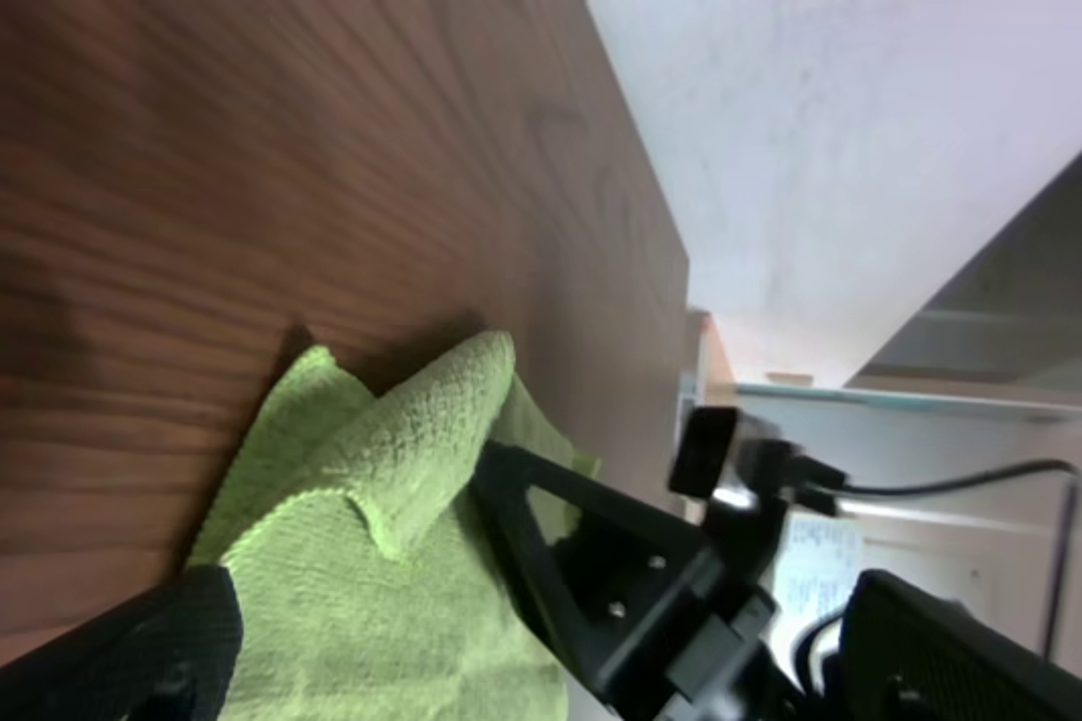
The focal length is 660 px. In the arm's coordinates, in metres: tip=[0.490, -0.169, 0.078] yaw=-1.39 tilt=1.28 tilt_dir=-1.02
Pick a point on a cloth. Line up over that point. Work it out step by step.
Cloth: at (337, 443)
Going straight down, the gripper lands at: (84, 527)
Error right in the image ~ 0.062 m
Error up in the image ~ 0.004 m
Image right, in the arm's axes = (cos(yaw), sin(yaw)) = (cos(-1.39), sin(-1.39)) = (0.180, -0.984)
Image up, in the arm's axes = (-sin(yaw), cos(yaw)) = (0.984, 0.180)
Move = error right * image right + error up * image up = 0.062 * (0.180, -0.984) + 0.004 * (0.984, 0.180) = (0.015, -0.060) m
New position = tip + move = (0.490, -0.169) + (0.015, -0.060) = (0.505, -0.229) m
Length of the move = sqrt(0.015**2 + (-0.060)**2) = 0.062 m
Lined up already (within 0.02 m)? 0.062 >= 0.02, so no
